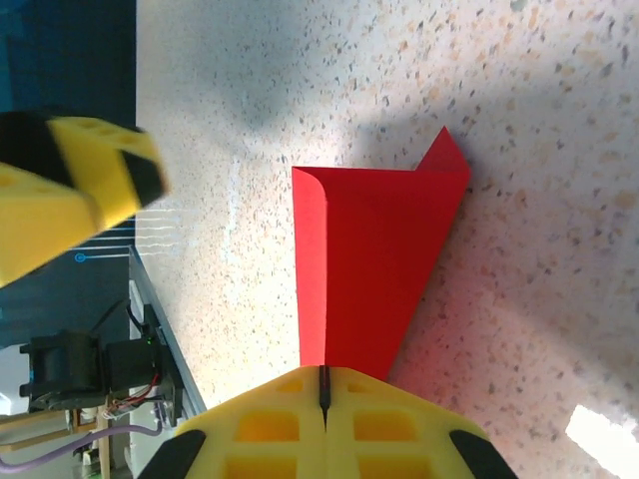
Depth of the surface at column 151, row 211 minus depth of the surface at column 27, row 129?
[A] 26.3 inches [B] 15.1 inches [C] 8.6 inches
[B]

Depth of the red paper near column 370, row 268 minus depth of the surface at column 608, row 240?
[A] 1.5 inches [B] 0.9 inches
[B]

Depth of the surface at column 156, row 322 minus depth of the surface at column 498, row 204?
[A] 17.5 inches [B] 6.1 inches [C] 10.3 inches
[A]

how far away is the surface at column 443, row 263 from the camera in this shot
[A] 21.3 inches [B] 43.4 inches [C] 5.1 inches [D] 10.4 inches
[C]

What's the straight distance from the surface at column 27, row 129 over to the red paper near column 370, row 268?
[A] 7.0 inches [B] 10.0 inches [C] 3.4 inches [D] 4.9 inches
[A]

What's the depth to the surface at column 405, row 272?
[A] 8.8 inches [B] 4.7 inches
[B]

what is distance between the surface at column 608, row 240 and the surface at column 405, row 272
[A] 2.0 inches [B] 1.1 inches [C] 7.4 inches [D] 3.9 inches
[A]

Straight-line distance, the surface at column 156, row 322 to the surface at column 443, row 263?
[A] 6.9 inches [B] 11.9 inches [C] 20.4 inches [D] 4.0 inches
[C]

